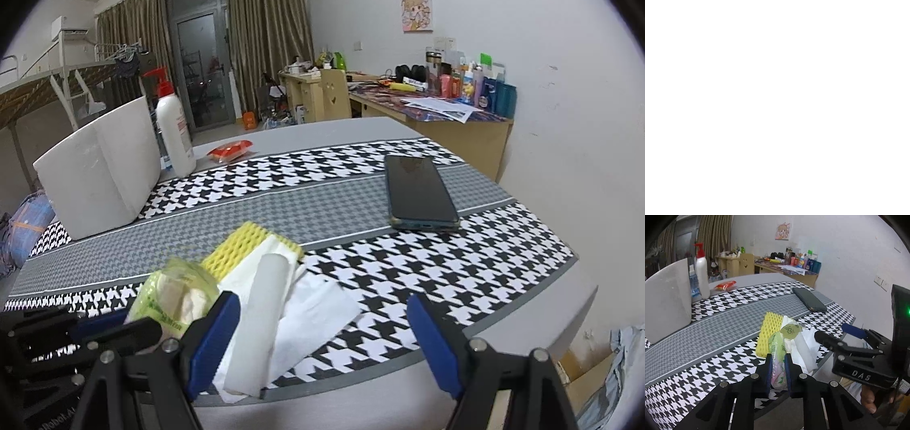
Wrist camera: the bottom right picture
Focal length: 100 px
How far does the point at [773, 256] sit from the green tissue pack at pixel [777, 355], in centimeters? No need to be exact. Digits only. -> 138
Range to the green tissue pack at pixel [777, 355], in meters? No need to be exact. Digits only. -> 0.11
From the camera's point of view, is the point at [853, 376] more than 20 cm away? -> No
